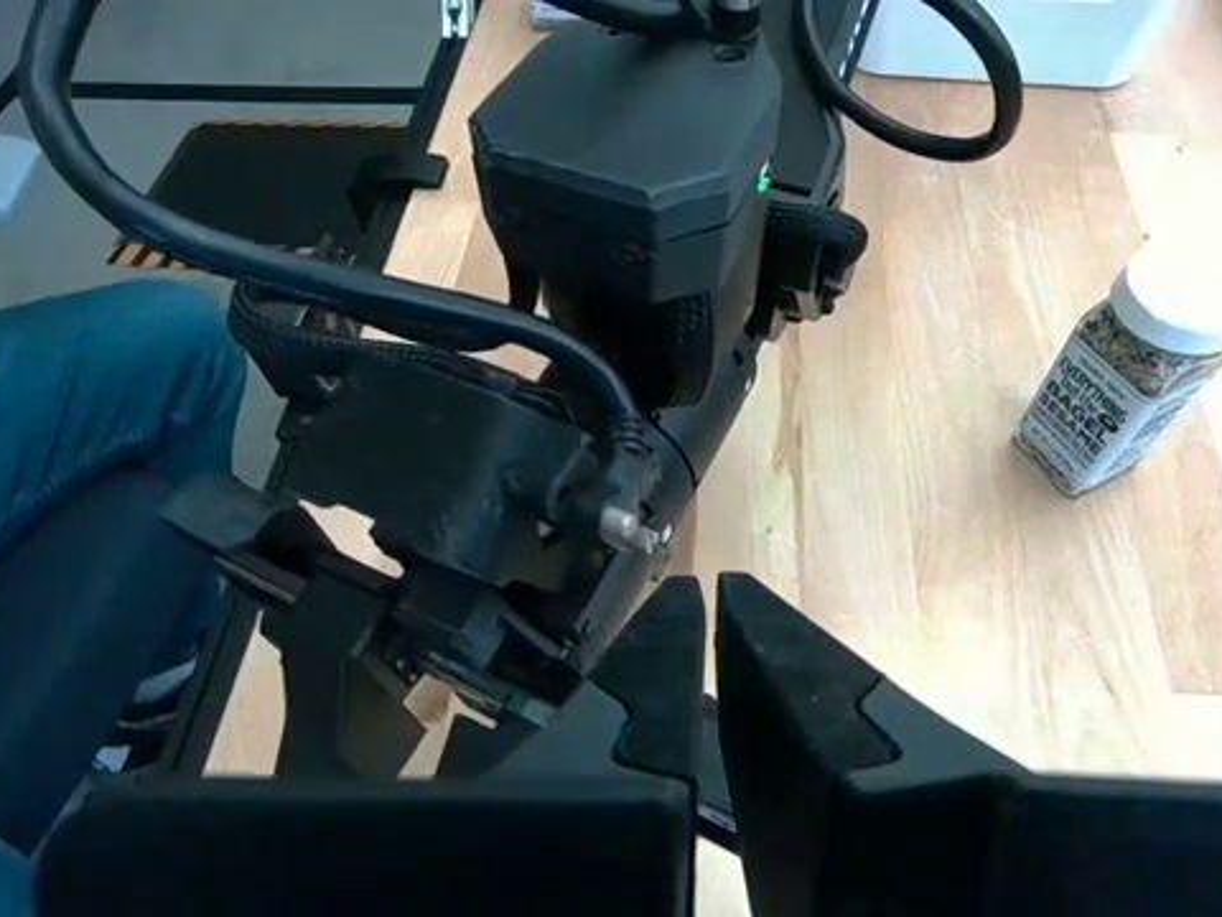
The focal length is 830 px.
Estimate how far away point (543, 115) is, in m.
0.168
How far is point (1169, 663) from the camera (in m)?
0.320
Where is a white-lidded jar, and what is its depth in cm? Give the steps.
Location: (1149, 345)
Edges: (1083, 316), (1188, 404)
Span in the image = √((1188 − 1083)² + (404 − 316)²) = 137 px
True span ≈ 5.2 cm
Distance = focal length × true span ÷ span in the image = 830 × 5.2 ÷ 137 = 31.5 cm
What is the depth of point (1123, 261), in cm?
43.7
